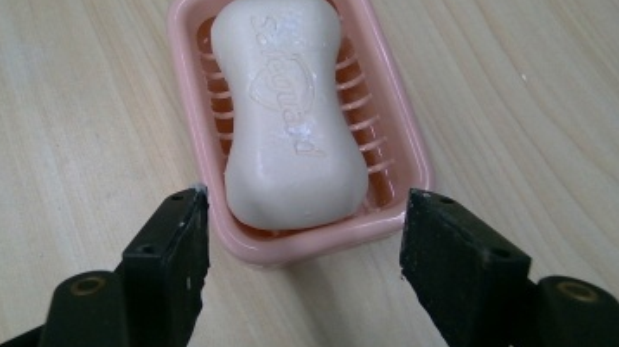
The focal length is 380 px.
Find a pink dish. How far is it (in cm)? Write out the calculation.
Pixel: (372, 97)
Edges: (191, 135), (401, 84)
Span in the image = √((401 - 191)² + (135 - 84)²) = 216 px
Real span ≈ 8.5 cm
Depth = focal length × real span / span in the image = 380 × 8.5 / 216 = 15.0 cm
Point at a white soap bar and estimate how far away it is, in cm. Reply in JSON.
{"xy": [296, 182], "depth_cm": 12.6}
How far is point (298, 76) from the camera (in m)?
0.13
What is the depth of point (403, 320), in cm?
16.0
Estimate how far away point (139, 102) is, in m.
0.18
